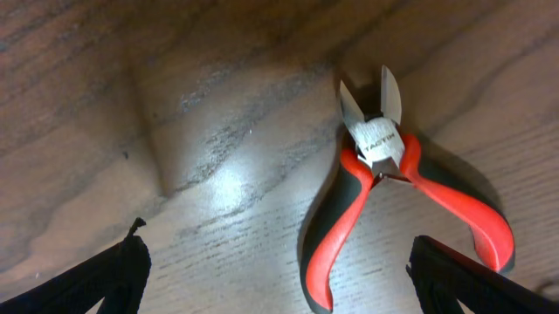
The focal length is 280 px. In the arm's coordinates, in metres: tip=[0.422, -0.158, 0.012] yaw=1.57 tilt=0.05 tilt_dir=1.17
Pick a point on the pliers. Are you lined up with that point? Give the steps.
Pliers: pixel (383, 144)
Spot straight below the gripper: (274, 217)
Offset right in the picture ~ 0.034 m
Offset up in the picture ~ 0.037 m
Picture right, in the arm's axes = (cos(yaw), sin(yaw)) = (cos(1.57), sin(1.57)) = (0.001, 1.000)
Picture up, in the arm's axes = (-sin(yaw), cos(yaw)) = (-1.000, 0.001)
Move = offset right * picture right + offset up * picture up = 0.034 * (0.001, 1.000) + 0.037 * (-1.000, 0.001) = (-0.037, 0.034) m
Target = tip + move = (0.422, -0.158) + (-0.037, 0.034) = (0.385, -0.124) m
Length of the move = sqrt((-0.037)**2 + 0.034**2) = 0.050 m
Lined up (within 0.02 m)? 0.050 >= 0.02, so no
